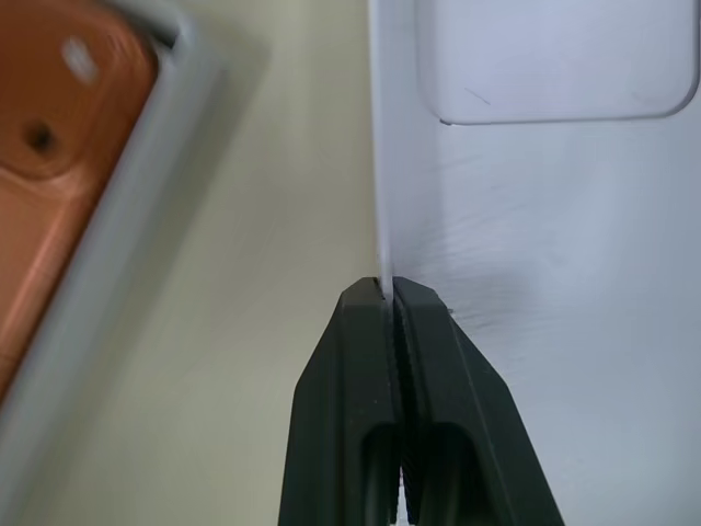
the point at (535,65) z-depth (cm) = 10
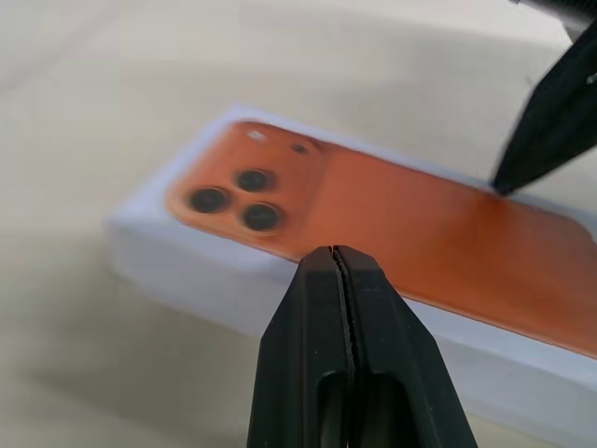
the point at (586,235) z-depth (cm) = 13
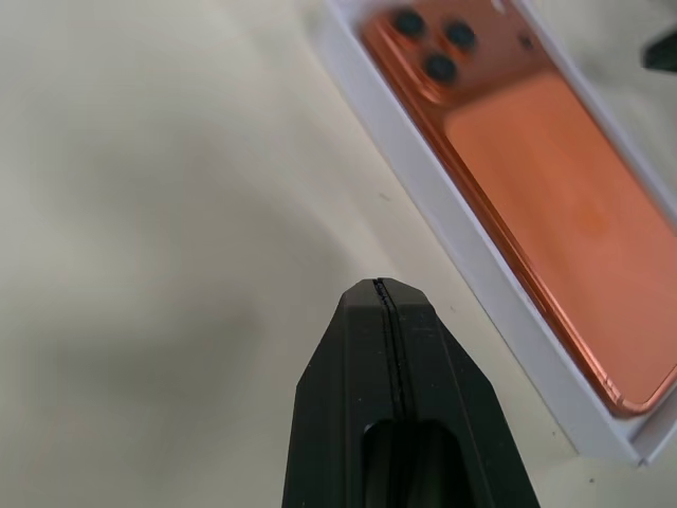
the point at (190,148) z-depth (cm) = 13
